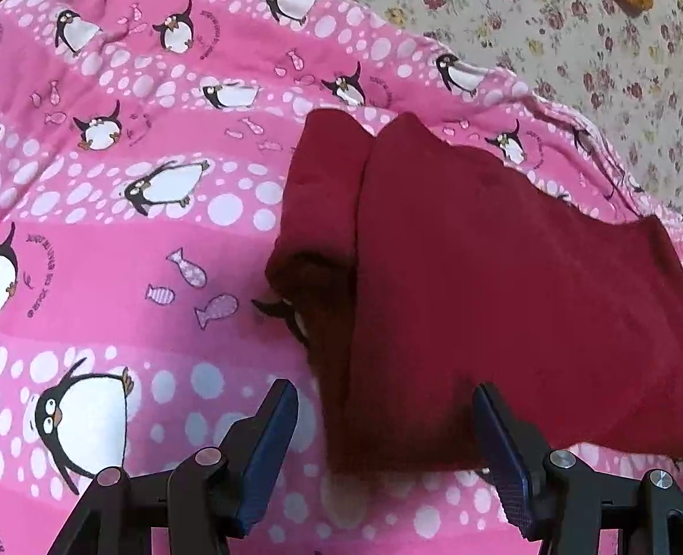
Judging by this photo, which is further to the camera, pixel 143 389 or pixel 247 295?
pixel 247 295

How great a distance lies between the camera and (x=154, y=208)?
0.572 ft

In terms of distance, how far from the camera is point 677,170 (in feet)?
1.327

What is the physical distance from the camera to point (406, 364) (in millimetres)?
127

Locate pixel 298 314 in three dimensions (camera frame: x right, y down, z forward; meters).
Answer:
(-0.020, 0.017, 0.162)

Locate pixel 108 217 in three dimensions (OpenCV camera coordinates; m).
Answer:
(-0.131, -0.036, 0.168)

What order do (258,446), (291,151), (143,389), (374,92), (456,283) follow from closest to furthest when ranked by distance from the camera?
(258,446) → (143,389) → (456,283) → (291,151) → (374,92)

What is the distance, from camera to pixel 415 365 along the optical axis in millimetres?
127

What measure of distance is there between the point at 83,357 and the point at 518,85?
414mm

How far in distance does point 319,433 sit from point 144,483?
0.076 meters

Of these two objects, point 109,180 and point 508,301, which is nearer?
point 508,301

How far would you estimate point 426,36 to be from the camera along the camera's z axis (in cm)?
31.2

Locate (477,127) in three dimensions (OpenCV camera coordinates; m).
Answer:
(0.145, -0.168, 0.350)

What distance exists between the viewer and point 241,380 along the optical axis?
13.5cm

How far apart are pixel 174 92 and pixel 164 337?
0.237m

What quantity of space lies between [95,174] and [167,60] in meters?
0.151

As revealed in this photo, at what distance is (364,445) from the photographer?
11.9 cm

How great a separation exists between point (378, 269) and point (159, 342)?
9.6 centimetres

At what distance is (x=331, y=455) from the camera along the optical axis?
12.6 centimetres

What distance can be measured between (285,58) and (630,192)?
48.4cm

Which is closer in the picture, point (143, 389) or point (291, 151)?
point (143, 389)

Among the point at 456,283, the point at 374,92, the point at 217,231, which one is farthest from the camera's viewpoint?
the point at 374,92

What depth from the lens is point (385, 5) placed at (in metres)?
0.299
